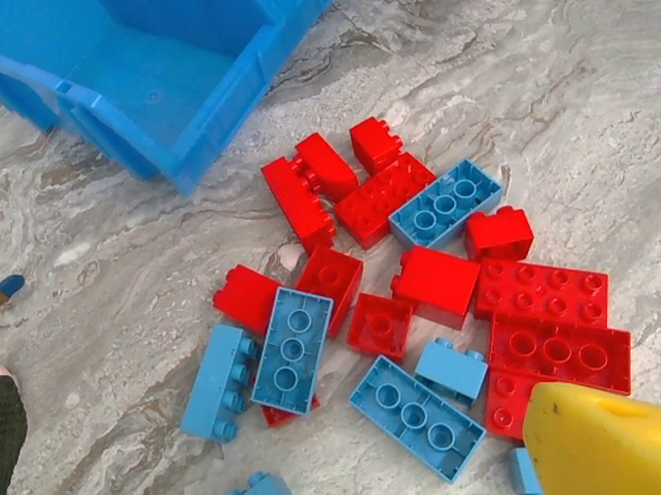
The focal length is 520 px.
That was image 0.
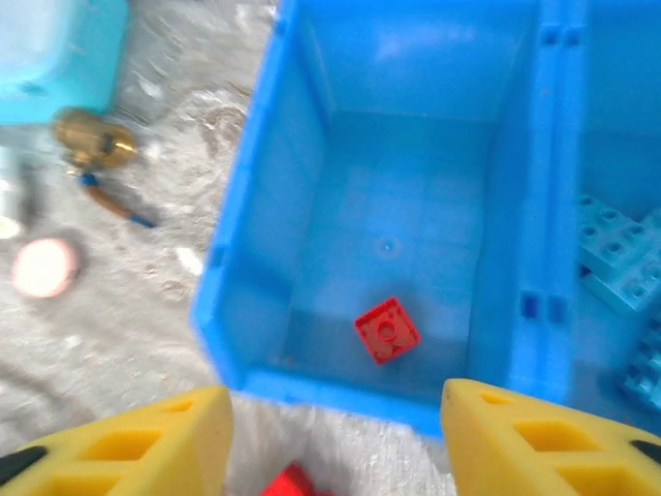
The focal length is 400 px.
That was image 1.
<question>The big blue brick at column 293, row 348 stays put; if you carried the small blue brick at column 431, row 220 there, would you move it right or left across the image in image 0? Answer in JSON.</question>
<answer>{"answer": "left"}</answer>
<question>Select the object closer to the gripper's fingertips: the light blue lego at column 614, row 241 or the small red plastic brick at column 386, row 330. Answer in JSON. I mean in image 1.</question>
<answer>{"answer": "small red plastic brick"}</answer>
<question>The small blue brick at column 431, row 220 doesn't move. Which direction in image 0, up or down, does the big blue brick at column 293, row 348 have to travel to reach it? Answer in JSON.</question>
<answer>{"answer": "up"}</answer>
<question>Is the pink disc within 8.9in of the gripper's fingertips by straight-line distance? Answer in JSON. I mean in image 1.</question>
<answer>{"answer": false}</answer>
